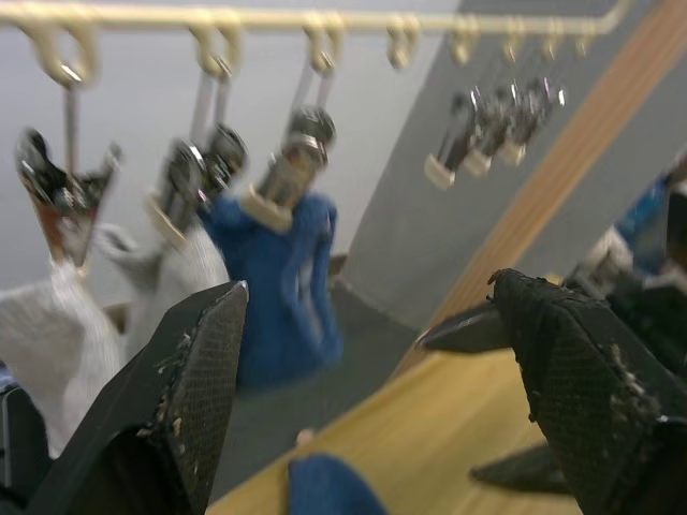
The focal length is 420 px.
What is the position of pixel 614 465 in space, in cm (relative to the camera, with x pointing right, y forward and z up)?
(4.2, 6.4, -3.3)

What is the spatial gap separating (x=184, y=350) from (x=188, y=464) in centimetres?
1.7

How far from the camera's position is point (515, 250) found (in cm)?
48.3

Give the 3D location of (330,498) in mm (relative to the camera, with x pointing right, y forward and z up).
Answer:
(-7, 260, -152)

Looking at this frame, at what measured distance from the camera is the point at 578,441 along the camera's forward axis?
0.236 ft

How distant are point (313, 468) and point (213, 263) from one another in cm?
16.2

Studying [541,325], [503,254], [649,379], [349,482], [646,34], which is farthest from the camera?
[503,254]

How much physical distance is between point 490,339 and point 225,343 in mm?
129

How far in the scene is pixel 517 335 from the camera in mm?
92

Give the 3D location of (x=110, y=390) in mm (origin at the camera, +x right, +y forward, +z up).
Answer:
(-35, 64, -21)

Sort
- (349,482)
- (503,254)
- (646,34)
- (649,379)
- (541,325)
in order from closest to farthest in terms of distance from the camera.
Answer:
(649,379)
(541,325)
(349,482)
(646,34)
(503,254)

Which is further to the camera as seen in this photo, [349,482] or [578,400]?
[349,482]

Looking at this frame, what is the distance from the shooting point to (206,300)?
84 millimetres

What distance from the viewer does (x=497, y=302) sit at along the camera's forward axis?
10.5 centimetres

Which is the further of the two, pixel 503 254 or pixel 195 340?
pixel 503 254

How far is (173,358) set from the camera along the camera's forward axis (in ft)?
0.221

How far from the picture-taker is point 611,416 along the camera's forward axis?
0.064 meters

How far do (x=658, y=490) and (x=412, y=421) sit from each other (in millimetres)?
291

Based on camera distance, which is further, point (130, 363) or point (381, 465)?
point (381, 465)

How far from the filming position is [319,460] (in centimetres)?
27.4

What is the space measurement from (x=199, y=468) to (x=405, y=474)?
0.265m

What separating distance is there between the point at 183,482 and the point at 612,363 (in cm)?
6.8

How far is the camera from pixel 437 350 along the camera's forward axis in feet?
0.573
